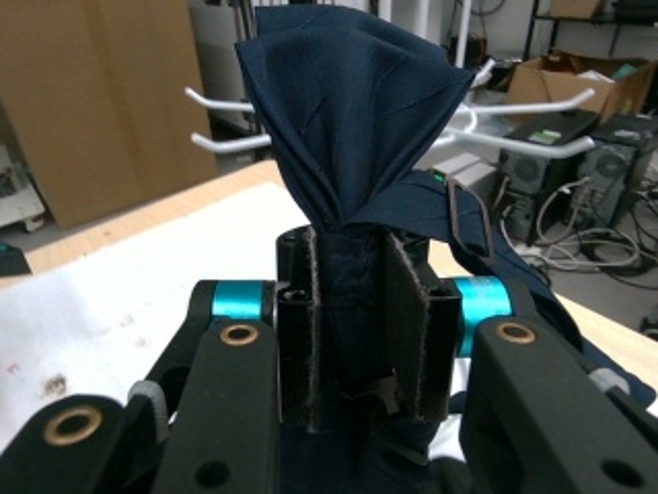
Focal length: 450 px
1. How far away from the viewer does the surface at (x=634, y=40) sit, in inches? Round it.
about 99 inches
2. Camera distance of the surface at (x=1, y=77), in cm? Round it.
about 148 centimetres
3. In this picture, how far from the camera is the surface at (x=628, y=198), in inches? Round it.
about 62 inches
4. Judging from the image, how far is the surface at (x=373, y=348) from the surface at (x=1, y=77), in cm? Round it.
about 190 centimetres
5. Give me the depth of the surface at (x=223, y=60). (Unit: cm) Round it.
about 214 centimetres
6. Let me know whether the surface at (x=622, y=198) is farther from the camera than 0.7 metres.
yes
